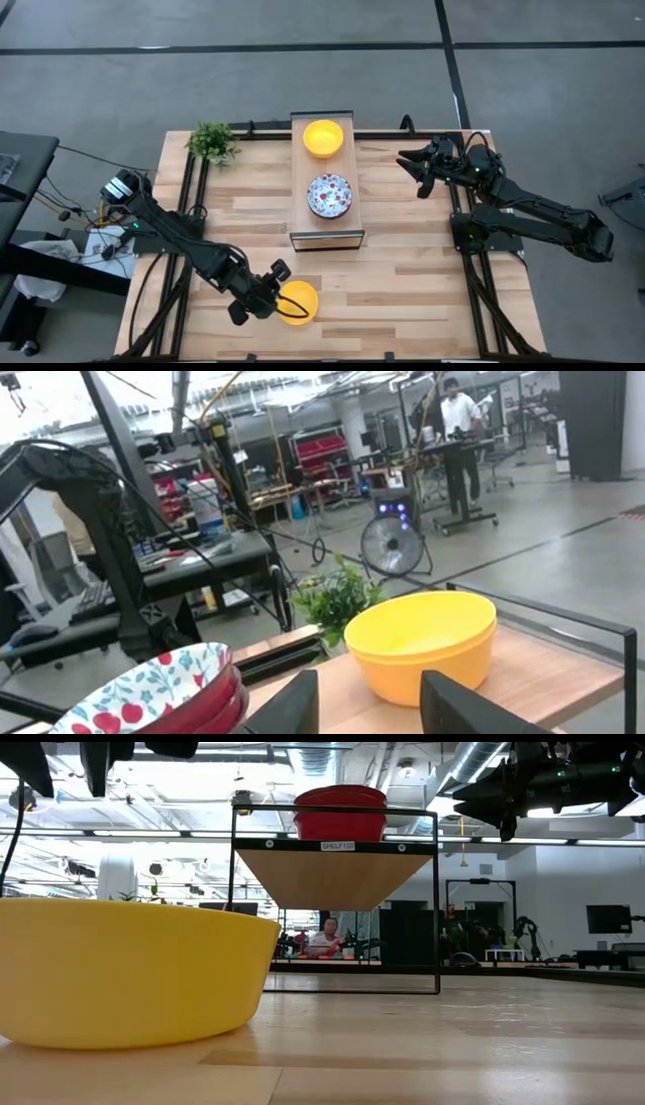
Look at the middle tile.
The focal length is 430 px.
Prompt: How close are the fingertips to the floral bowl located at [149, 707], distance-wise, in cm?
Response: 26.2

